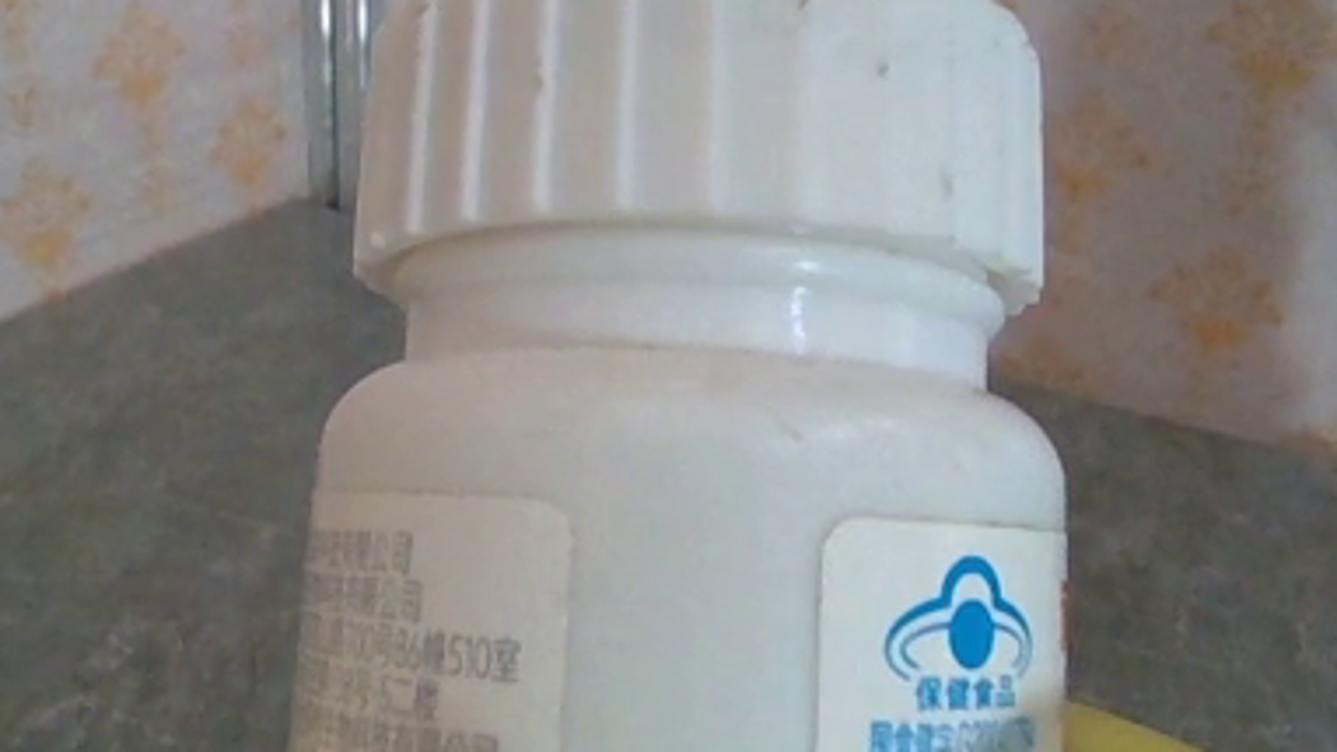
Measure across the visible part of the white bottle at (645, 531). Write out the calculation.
Physical size: about 4.0 cm
Endpoints: (311, 524), (1067, 540)
Size in the image = sqrt((1067 - 311)^2 + (540 - 524)^2) = 756 px
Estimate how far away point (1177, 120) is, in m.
0.621
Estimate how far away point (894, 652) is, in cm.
6.4
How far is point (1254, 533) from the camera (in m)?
0.521
